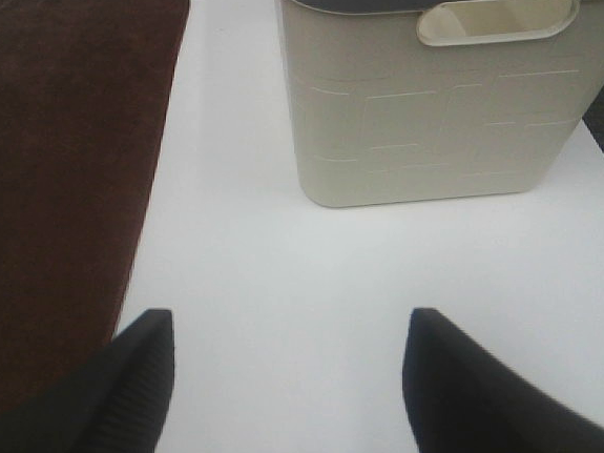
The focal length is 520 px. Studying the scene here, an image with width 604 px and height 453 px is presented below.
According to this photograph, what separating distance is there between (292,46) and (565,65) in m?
0.166

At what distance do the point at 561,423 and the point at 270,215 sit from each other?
1.185 ft

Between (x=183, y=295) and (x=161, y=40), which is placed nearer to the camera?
(x=183, y=295)

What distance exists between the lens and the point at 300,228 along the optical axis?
42.3 centimetres

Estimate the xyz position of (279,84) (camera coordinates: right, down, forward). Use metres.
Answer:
(-0.023, -0.146, 0.538)

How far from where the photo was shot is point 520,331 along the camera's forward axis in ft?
1.213

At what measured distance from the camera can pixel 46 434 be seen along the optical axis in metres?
0.070

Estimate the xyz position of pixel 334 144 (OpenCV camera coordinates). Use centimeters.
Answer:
(2.3, -5.8, 36.8)

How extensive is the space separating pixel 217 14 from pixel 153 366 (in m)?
0.594

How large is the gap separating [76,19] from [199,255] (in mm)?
383

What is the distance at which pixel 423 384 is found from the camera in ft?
0.358

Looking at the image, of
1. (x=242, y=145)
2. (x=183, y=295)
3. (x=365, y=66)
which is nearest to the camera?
(x=365, y=66)

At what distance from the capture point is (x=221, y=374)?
1.152ft

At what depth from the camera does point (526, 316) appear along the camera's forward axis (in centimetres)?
37.6

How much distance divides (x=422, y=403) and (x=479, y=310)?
28.8 centimetres

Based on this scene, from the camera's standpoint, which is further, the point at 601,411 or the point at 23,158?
the point at 23,158

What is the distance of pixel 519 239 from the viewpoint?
415 mm

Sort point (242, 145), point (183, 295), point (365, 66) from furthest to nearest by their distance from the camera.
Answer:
point (242, 145) → point (183, 295) → point (365, 66)

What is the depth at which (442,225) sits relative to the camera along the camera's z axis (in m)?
0.424

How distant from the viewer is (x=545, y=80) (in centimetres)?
33.2

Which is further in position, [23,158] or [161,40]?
[161,40]

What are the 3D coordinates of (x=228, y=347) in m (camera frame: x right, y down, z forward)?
(-0.051, 0.083, 0.363)

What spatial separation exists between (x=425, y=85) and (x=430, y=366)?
25.5cm
